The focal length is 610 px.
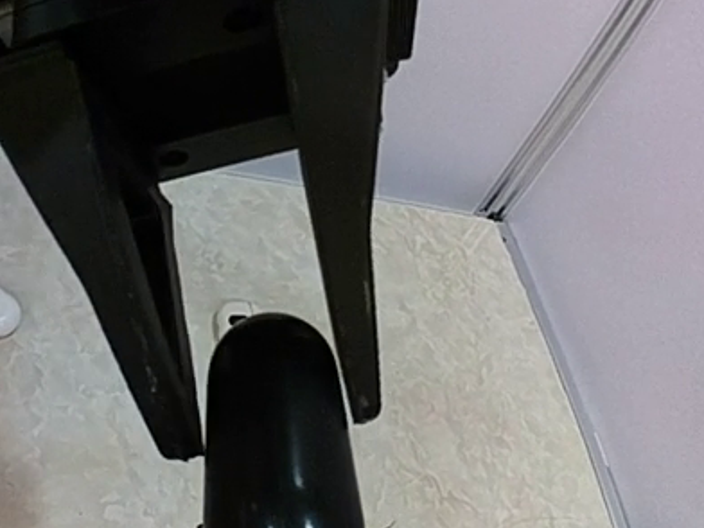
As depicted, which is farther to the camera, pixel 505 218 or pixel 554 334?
pixel 505 218

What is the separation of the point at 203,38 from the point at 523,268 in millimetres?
772

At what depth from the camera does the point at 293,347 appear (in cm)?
10.2

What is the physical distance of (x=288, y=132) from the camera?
5.87 inches

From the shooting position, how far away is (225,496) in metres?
0.080

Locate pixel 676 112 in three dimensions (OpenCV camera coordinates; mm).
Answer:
(376, -168, 625)

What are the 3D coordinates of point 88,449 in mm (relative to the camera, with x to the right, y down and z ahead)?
(-199, 145, 426)

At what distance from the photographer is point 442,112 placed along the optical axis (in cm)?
76.1

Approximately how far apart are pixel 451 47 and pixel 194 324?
431mm

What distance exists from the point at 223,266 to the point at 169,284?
48.4 cm

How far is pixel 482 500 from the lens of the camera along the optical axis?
0.548m

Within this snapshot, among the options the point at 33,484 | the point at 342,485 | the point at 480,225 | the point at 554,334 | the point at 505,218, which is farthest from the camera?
the point at 505,218

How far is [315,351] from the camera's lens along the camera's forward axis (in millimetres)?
103

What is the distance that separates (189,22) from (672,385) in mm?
646

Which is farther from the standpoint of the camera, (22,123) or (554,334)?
(554,334)

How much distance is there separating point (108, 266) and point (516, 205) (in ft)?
2.737

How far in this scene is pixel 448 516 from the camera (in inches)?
20.53

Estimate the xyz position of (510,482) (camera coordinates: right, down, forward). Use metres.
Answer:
(0.162, 0.216, 0.575)

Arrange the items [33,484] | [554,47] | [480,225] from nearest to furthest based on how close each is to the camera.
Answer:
[33,484], [554,47], [480,225]

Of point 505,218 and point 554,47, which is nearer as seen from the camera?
point 554,47

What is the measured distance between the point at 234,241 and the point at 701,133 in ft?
1.721

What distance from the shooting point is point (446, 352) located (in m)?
0.655

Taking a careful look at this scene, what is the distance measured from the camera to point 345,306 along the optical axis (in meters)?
0.106
